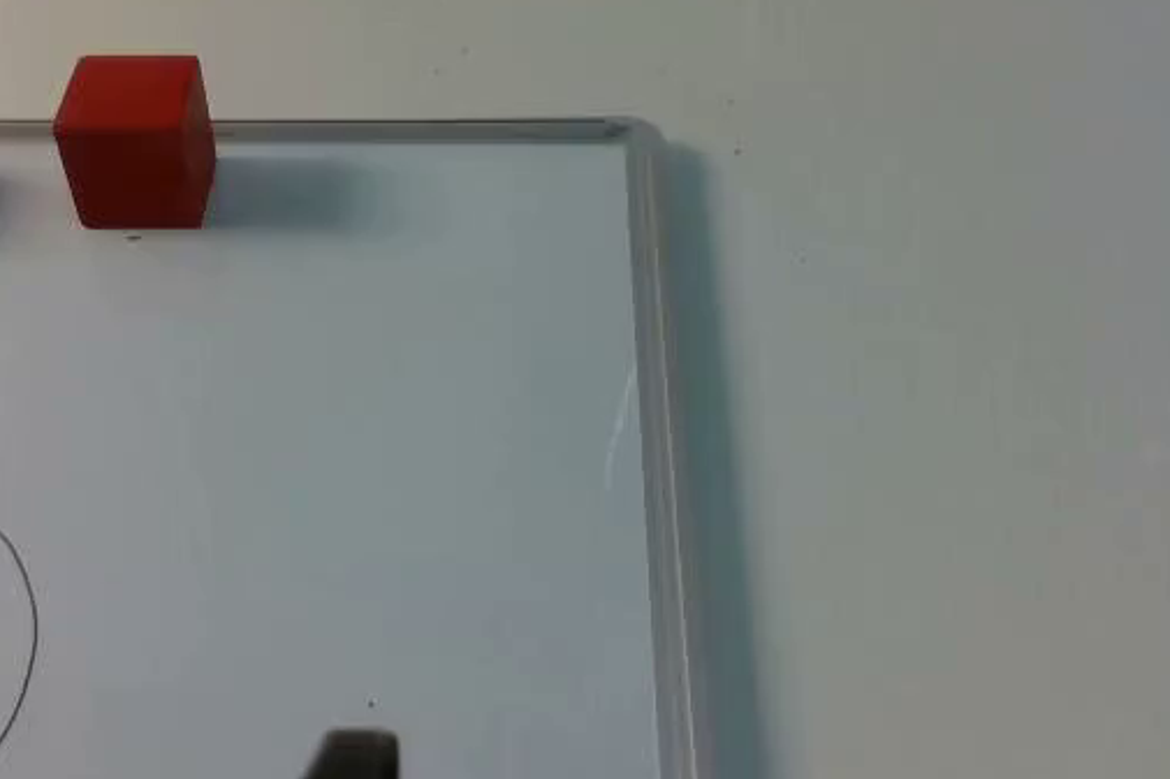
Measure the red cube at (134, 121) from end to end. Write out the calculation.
Real span ≈ 6.7 cm
Opposite edges: (134, 56), (134, 228)
Span in the image = 228 - 56 = 172 px
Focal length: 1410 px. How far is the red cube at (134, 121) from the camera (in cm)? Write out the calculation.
Depth = focal length * real span / span in the image = 1410 * 6.7 / 172 = 54.9 cm
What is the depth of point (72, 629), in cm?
45.3
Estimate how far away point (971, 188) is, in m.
0.589
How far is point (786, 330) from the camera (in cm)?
53.7
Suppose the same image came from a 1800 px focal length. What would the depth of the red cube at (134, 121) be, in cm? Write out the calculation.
Depth = focal length * real span / span in the image = 1800 * 6.7 / 172 = 70.1 cm
